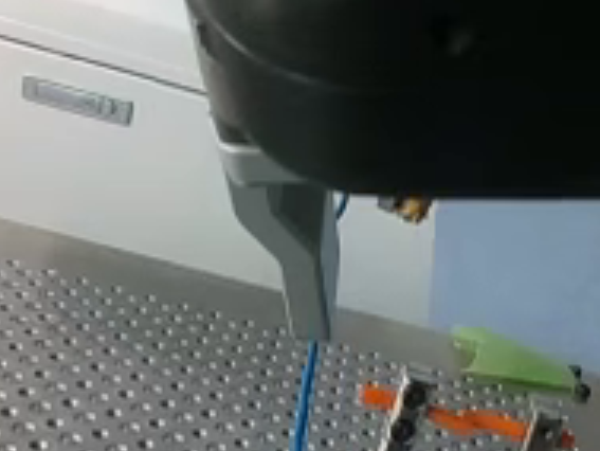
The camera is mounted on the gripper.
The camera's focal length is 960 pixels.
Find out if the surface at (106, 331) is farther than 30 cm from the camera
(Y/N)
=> Y
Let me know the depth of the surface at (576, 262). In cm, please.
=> 83.4 cm
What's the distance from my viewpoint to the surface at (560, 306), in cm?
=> 76.8 cm
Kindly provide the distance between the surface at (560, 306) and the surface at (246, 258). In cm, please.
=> 45.5 cm
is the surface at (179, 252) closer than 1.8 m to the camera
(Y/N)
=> Y
